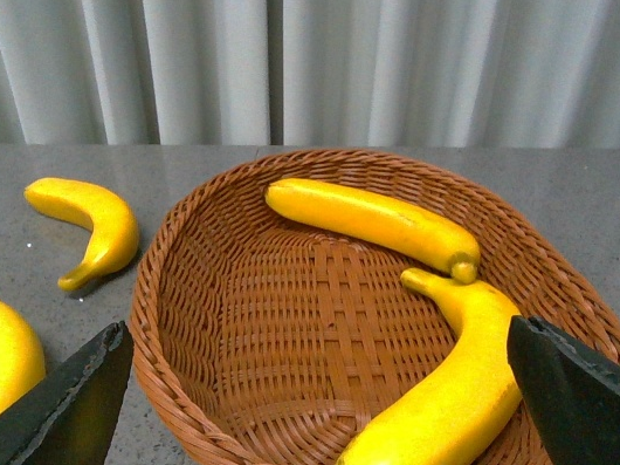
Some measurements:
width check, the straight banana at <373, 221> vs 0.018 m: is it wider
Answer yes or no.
Yes

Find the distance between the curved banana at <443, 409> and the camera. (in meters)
0.206 m

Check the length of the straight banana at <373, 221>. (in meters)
0.175 m

